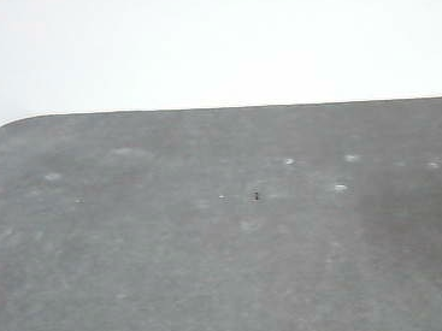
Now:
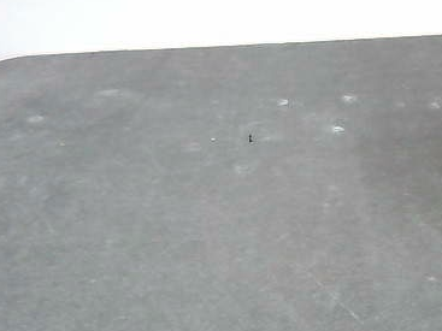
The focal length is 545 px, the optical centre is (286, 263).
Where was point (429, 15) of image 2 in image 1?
[427, 79]
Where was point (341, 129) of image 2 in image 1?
[344, 187]
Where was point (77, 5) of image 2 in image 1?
[94, 69]
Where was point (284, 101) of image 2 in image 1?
[290, 160]
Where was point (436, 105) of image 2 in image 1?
[435, 165]
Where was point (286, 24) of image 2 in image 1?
[291, 87]
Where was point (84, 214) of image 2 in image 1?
[97, 269]
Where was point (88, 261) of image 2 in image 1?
[99, 316]
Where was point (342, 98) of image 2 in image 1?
[345, 157]
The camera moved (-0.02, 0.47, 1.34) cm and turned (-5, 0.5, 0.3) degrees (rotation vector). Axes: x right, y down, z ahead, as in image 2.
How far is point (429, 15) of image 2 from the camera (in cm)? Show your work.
Same point in image 1: (427, 79)
Lens distortion: small
Without the rotation = (427, 79) rotated by (5, -0.5, -0.3) degrees = (426, 24)
Parallax in y = 24 - 15 = 9 px, too small to triangulate
Depth by eye: about 68.6 cm
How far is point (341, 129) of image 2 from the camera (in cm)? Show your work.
Same point in image 1: (344, 187)
Lens distortion: small
Without the rotation = (344, 187) rotated by (5, -0.5, -0.3) degrees = (340, 138)
Parallax in y = 138 - 129 = 9 px, too small to triangulate
Depth by eye: about 48.4 cm
